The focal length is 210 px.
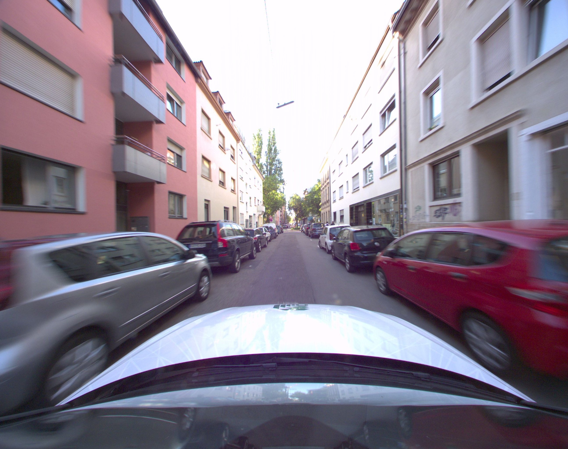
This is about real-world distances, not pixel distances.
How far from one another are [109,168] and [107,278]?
22.6 feet

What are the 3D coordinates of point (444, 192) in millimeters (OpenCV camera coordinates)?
(6452, -1248, 8766)

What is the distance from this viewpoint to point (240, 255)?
7572 mm

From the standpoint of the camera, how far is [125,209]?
950 centimetres

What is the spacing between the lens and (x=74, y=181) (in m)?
6.56

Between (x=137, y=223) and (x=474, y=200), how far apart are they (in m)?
13.0

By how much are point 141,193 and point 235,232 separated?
5.56 m

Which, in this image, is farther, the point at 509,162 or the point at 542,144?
the point at 509,162

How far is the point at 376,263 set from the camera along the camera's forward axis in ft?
16.3

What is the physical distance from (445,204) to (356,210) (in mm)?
11315

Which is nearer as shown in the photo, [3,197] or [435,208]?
[3,197]

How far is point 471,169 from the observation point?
677 centimetres

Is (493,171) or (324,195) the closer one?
(493,171)

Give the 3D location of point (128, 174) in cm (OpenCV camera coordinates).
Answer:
(-610, -184, 815)

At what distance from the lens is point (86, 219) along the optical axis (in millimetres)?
6419

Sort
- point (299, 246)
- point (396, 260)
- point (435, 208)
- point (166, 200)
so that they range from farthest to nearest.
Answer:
point (299, 246) → point (166, 200) → point (435, 208) → point (396, 260)

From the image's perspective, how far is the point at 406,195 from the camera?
10.4 m

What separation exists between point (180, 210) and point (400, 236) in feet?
39.6

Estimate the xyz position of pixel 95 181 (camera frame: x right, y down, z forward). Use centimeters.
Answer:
(-612, -131, 677)

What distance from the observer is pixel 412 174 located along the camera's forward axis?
32.8ft

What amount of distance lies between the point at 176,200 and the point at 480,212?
526 inches

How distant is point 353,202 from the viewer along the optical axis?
19.8 metres

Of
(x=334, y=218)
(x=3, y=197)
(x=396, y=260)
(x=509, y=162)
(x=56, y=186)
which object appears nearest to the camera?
(x=396, y=260)
